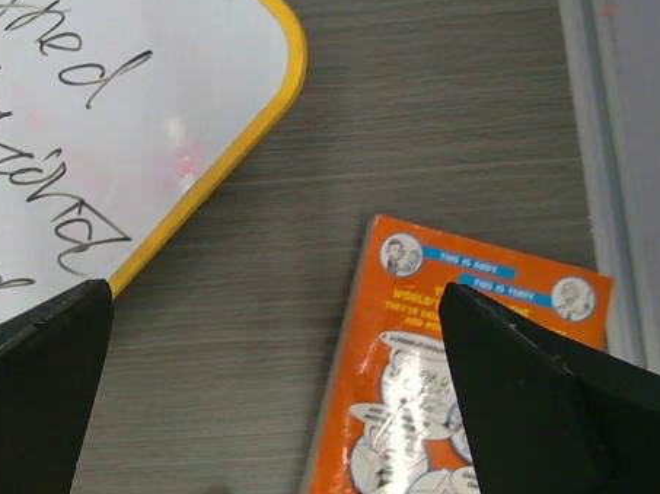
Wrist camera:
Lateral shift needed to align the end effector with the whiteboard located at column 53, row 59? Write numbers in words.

left by ninety-three millimetres

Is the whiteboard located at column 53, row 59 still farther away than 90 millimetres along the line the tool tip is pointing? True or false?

true

